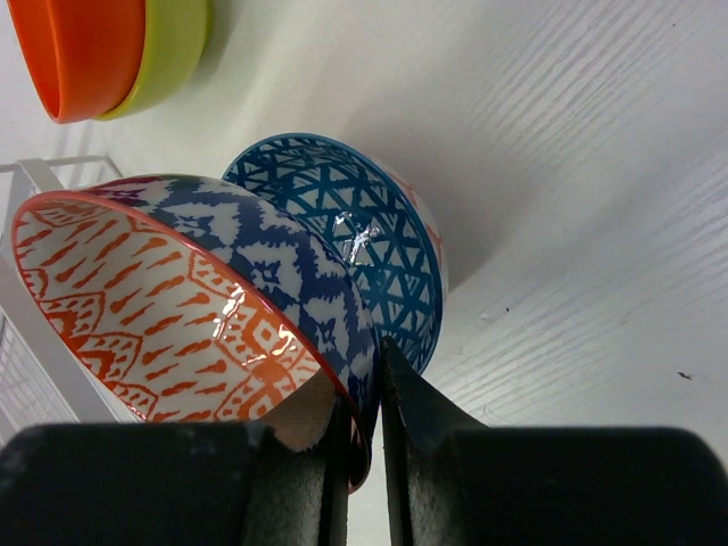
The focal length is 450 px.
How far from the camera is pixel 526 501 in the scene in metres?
0.036

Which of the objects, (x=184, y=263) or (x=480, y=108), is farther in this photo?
(x=480, y=108)

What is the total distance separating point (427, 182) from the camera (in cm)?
20.6

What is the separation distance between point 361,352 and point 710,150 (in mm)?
140

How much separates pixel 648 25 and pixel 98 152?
35.2 centimetres

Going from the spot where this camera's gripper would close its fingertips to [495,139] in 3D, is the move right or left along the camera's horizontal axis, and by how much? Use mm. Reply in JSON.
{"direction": "right", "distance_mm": 52}

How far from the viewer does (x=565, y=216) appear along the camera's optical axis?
0.592 feet

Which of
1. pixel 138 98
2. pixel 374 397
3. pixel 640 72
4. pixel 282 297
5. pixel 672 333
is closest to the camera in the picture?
pixel 282 297

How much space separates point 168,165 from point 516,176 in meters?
0.227

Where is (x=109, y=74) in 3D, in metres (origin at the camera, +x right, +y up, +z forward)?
(-0.109, 0.085, 0.183)

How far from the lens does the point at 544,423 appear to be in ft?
0.705

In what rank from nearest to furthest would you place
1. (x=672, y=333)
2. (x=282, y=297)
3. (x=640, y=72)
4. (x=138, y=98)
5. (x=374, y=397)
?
(x=282, y=297) < (x=374, y=397) < (x=640, y=72) < (x=672, y=333) < (x=138, y=98)

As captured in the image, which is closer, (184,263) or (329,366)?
(329,366)

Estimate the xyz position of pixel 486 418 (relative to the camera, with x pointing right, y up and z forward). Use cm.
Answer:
(2.0, -2.5, 8.1)

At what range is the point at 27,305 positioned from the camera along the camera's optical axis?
239mm

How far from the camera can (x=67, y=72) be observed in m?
0.168

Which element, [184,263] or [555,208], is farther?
[555,208]

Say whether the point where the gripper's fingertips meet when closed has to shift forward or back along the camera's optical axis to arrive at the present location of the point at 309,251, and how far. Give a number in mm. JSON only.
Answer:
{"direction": "back", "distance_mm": 47}

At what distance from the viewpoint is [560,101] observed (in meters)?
0.168

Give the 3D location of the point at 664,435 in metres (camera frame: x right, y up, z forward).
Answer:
(0.022, -0.012, 0.033)

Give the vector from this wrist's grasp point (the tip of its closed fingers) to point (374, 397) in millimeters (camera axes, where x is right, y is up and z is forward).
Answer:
(2, -11, -37)

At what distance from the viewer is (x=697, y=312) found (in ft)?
0.548

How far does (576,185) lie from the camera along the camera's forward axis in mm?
175

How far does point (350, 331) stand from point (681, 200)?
0.442 feet

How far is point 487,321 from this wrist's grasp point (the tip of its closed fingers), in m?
0.085

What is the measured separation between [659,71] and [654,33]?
12 millimetres

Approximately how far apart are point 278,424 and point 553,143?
0.498ft
